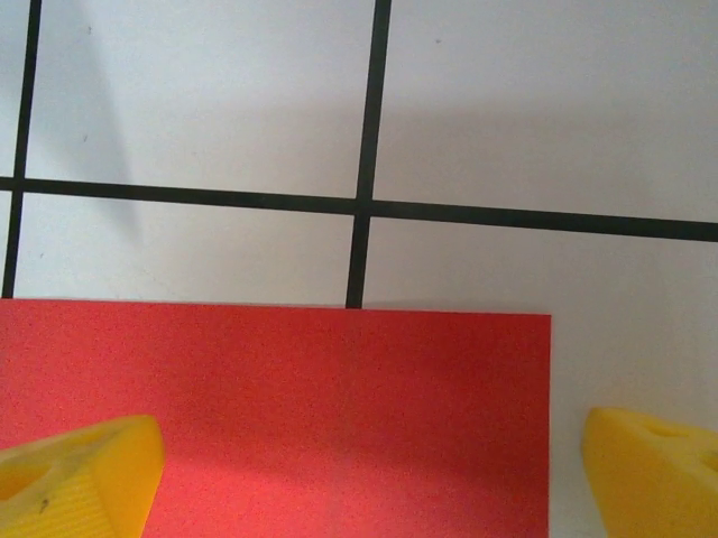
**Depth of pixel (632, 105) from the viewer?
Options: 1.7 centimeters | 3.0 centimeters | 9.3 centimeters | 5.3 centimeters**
9.3 centimeters

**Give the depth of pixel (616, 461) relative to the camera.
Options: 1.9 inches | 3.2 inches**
3.2 inches

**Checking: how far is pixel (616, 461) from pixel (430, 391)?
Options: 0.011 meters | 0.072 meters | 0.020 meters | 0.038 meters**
0.038 meters

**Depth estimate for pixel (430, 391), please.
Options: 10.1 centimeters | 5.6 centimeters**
10.1 centimeters

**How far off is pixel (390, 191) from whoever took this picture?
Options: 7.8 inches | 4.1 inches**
4.1 inches

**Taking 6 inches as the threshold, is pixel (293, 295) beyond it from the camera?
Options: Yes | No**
No

